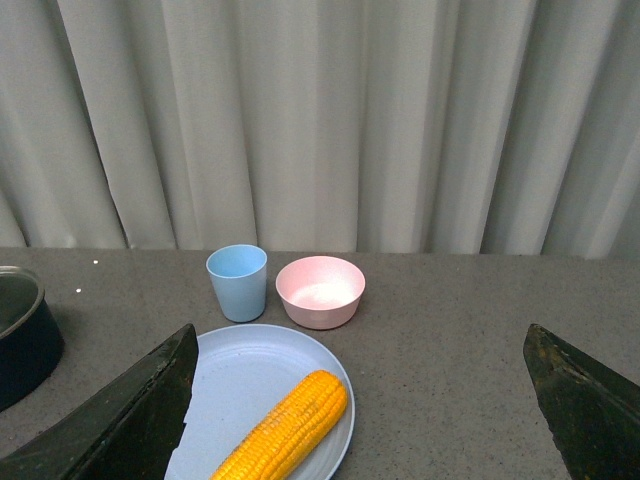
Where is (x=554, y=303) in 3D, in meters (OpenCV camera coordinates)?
(0.332, 0.083, 0.561)

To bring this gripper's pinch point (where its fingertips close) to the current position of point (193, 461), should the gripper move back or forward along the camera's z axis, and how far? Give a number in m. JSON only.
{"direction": "forward", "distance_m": 0.262}

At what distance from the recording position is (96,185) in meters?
0.63

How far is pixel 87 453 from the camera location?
0.199 feet

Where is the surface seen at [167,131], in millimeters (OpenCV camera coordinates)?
(-231, -171, 599)

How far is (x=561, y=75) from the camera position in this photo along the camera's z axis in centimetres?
53.8

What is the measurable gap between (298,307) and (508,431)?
0.860ft

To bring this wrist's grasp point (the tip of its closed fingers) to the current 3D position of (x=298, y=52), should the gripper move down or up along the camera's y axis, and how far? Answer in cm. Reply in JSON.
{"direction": "up", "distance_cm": 27.6}

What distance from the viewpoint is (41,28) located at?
0.51 metres

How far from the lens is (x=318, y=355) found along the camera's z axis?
44.7 centimetres

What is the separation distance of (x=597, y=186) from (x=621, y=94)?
137 millimetres

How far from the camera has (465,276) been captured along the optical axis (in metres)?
0.62

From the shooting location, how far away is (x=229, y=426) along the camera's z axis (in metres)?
0.39

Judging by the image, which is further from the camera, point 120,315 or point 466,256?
point 466,256

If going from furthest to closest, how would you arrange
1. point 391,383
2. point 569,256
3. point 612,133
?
point 569,256
point 612,133
point 391,383

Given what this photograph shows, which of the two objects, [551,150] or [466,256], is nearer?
[551,150]

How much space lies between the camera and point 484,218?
0.65 meters

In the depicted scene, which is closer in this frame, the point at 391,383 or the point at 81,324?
the point at 391,383

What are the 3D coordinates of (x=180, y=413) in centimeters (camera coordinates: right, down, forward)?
(-3.2, 3.8, 8.9)

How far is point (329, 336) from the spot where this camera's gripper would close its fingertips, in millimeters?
418

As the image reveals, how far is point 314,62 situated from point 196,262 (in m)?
0.36

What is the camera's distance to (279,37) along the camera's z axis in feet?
1.69

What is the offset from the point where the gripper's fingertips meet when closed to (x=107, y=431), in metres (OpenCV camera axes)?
(-0.043, 0.008, -0.035)

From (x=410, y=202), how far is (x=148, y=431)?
0.60 meters

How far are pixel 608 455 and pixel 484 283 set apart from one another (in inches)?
22.22

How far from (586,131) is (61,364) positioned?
2.570ft

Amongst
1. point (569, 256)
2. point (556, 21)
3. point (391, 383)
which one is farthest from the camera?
point (569, 256)
